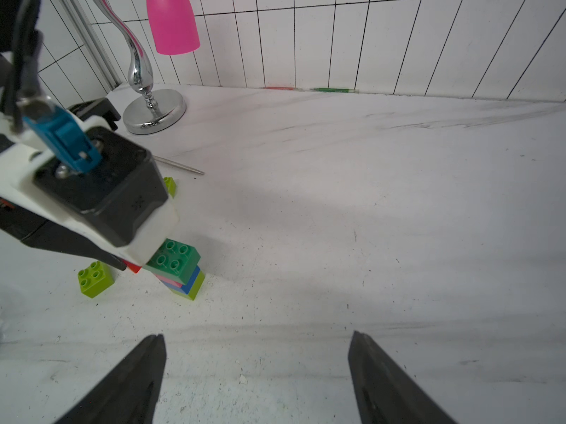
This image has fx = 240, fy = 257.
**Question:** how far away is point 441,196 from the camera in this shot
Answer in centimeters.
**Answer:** 34.6 cm

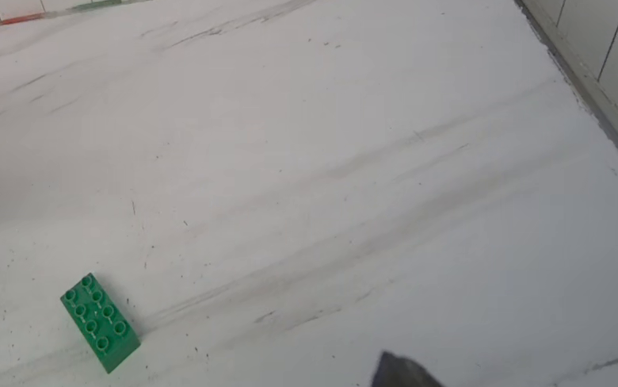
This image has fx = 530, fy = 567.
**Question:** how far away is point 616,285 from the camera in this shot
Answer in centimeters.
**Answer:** 45.4 cm

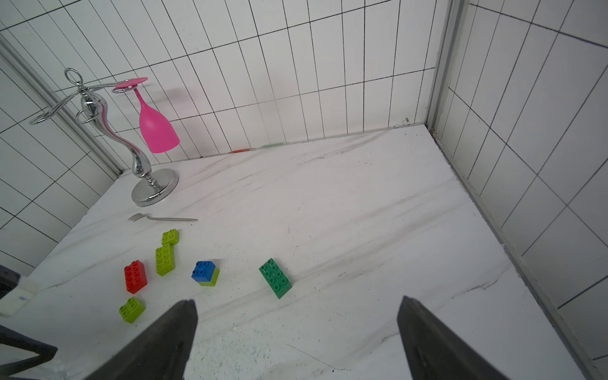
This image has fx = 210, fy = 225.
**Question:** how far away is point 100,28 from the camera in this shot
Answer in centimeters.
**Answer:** 55.8 cm

